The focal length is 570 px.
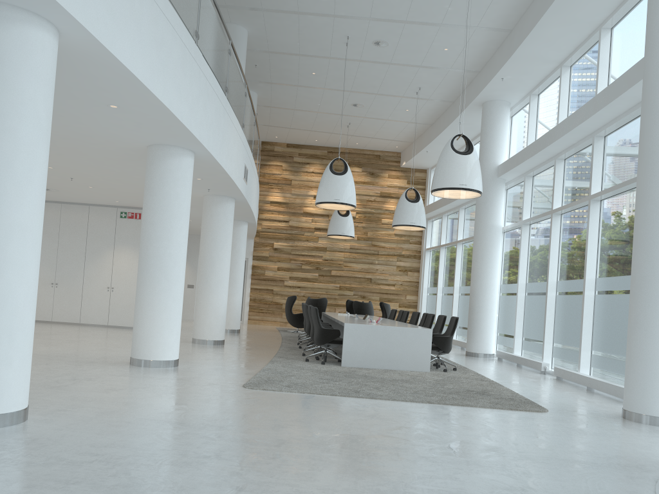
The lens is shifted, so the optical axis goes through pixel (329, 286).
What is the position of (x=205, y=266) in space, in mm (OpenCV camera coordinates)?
(-2556, -411, 11774)

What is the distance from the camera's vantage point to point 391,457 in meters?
4.18

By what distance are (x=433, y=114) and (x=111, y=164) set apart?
10200mm

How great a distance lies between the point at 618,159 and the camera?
9.13 metres

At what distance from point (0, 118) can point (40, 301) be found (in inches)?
454

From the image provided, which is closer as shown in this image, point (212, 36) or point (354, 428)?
point (354, 428)

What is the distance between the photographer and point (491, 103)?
538 inches

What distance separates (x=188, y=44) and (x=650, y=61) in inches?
212

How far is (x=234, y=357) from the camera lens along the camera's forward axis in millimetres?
9760

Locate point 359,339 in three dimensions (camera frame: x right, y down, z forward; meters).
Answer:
(0.50, 0.88, 9.54)

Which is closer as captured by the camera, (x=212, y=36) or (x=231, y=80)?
(x=212, y=36)

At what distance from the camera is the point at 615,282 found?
8.95 meters

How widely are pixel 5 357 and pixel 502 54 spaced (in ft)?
36.3

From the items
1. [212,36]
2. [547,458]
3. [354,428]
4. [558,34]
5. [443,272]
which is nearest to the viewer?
[547,458]

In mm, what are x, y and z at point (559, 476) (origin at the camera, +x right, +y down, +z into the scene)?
(1612, 1330, 3999)

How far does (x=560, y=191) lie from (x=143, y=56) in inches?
337

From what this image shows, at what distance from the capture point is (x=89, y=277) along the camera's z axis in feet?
47.5

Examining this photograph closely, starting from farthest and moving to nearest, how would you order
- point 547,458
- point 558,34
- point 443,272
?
point 443,272 > point 558,34 > point 547,458

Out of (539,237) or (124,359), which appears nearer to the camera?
(124,359)

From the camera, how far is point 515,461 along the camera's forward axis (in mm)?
4308

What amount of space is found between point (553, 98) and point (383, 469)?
10.6m

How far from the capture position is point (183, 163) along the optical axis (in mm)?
8036

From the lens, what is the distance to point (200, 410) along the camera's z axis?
210 inches
